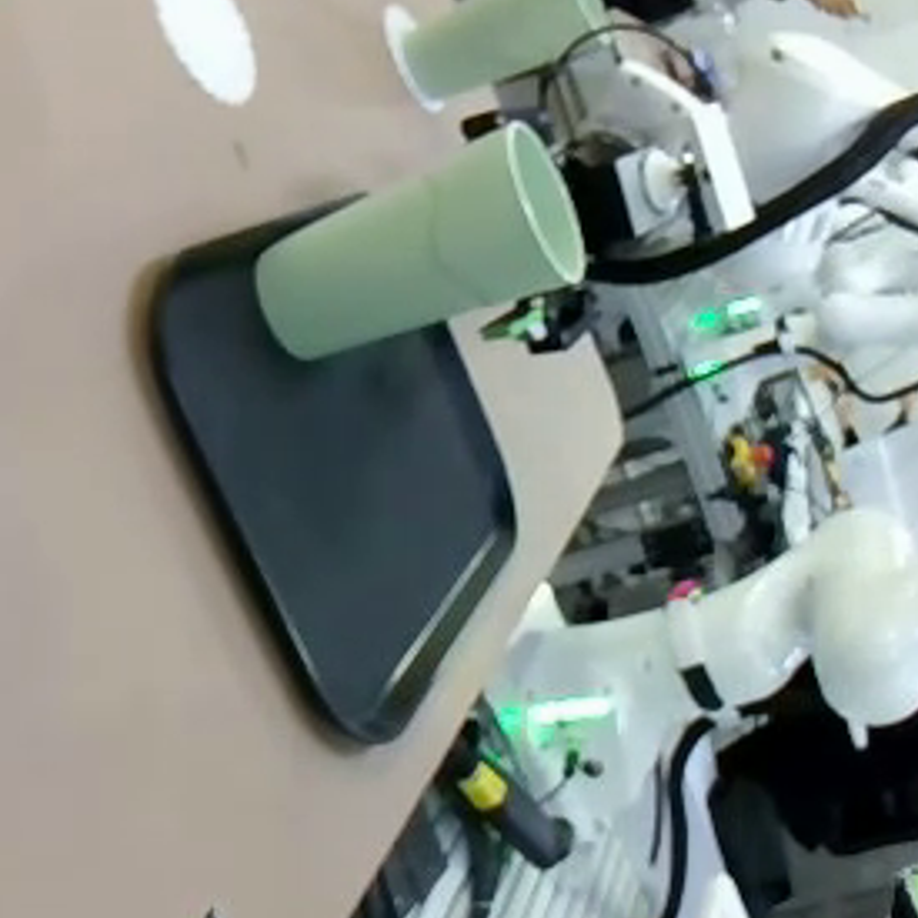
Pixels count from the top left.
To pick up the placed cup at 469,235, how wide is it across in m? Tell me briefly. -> Approximately 0.071 metres.
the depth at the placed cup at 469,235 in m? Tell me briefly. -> That's 0.569 metres.
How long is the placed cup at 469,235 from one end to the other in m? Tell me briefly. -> Roughly 0.169 metres.
